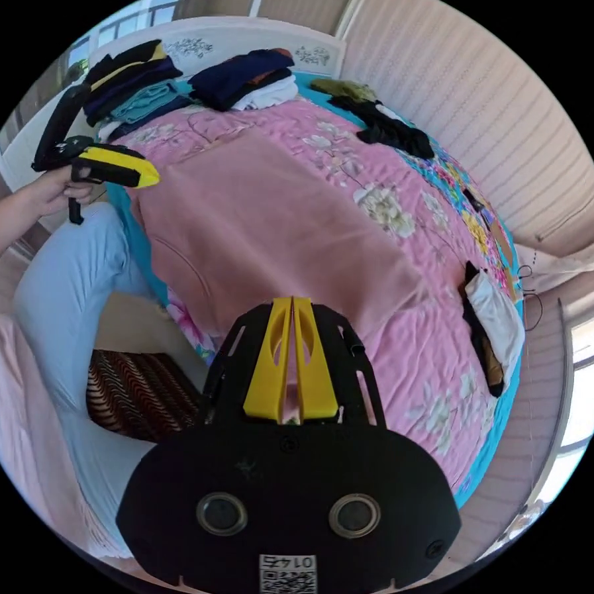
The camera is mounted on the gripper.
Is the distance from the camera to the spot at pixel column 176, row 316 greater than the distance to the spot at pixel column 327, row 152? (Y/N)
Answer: N
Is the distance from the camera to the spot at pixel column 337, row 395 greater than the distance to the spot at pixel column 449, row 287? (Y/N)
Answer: N
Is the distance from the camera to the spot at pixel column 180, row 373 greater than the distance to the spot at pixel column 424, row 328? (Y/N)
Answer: Y
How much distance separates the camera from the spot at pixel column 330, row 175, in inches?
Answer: 13.5
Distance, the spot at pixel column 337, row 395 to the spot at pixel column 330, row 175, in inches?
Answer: 16.1
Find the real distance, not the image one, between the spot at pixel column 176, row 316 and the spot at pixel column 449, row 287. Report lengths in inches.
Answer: 20.6
